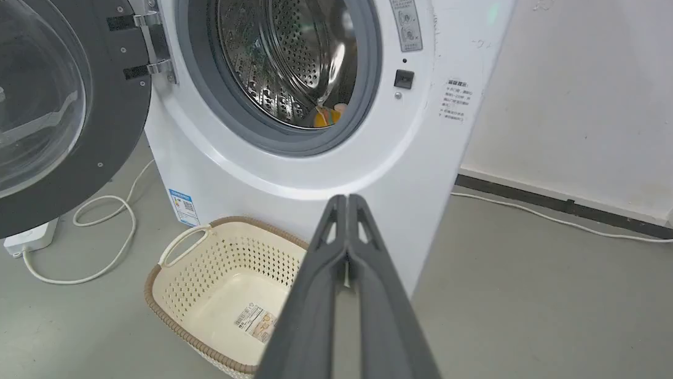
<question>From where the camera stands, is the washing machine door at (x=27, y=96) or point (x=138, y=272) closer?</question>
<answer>the washing machine door at (x=27, y=96)</answer>
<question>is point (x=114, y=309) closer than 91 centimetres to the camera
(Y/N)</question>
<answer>Y</answer>
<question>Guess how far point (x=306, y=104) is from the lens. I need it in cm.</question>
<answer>87.6 centimetres</answer>
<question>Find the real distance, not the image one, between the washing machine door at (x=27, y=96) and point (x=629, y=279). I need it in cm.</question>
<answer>123.5 centimetres</answer>
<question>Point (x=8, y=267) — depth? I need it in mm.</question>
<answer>692 millimetres</answer>
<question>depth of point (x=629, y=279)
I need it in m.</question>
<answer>0.734 metres</answer>
